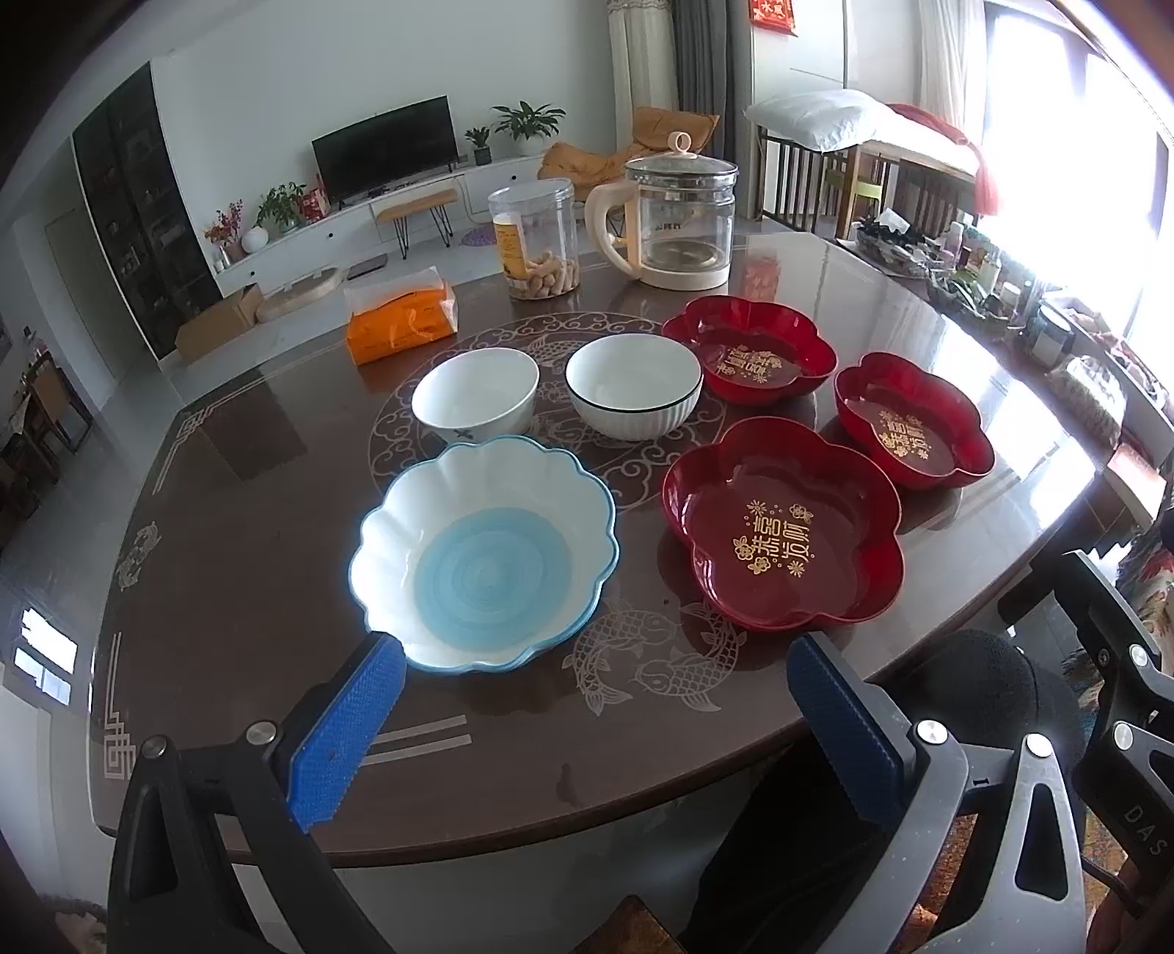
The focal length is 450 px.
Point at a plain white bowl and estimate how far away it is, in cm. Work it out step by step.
Location: (633, 385)
Edge pixels: (568, 387), (701, 387)
Span in pixels = 701 - 568 = 133 px
Actual span ≈ 10.8 cm
Depth = focal length × actual span / span in pixels = 450 × 10.8 / 133 = 36.5 cm
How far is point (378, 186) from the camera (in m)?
2.031
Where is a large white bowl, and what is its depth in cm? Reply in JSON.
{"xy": [486, 555], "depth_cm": 31.5}
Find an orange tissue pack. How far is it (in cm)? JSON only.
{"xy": [405, 312], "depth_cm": 49.6}
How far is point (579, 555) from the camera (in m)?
0.305
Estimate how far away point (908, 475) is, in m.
0.303
